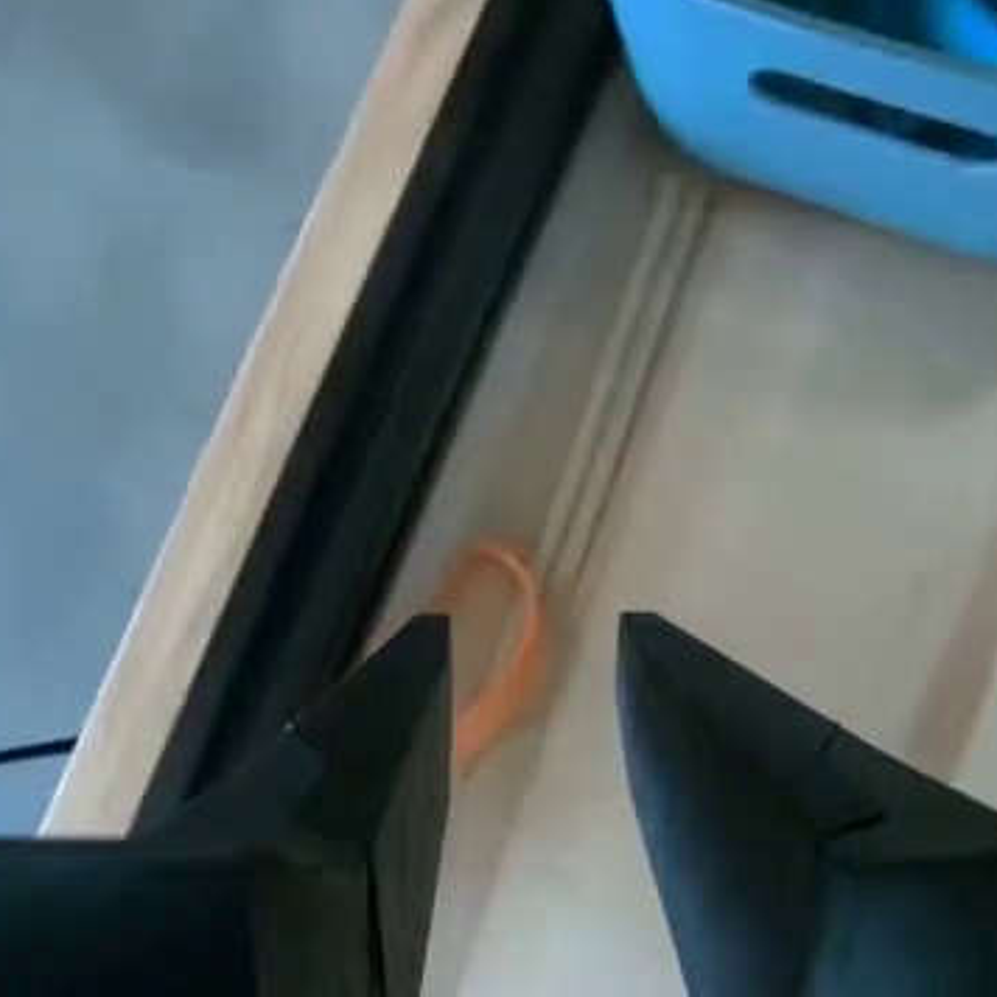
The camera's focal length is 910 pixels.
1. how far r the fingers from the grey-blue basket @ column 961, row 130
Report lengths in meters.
Close to 0.084 meters.
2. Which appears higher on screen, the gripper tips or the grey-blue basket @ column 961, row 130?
The grey-blue basket @ column 961, row 130 is higher in the camera image.
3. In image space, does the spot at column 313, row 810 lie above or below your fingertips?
In the photo, the spot at column 313, row 810 is below the fingertips.
